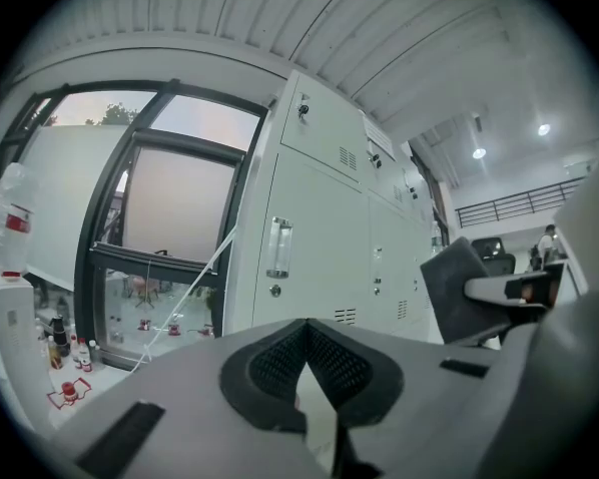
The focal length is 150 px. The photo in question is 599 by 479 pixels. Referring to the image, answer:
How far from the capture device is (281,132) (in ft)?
1.042

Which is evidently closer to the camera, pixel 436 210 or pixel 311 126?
pixel 311 126

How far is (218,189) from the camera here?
1003mm

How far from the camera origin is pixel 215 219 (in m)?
1.006

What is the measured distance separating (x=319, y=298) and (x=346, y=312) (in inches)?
3.48

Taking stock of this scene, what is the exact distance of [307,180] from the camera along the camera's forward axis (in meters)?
0.326

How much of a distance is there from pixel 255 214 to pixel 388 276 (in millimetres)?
417

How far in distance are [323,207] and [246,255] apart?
0.194m

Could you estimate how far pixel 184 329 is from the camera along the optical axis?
1036 mm

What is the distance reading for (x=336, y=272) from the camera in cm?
32.4

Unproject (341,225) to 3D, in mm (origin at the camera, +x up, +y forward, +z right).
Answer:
(33, 353, 99)

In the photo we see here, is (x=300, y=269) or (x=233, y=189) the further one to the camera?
(x=233, y=189)

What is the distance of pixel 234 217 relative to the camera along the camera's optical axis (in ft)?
2.957

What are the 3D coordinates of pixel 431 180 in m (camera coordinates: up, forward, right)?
(1.954, 3.818, 4.292)

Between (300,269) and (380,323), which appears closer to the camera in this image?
(300,269)

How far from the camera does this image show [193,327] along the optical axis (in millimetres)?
1077

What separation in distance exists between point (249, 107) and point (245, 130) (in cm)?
30.5

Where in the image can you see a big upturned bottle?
[7, 220]
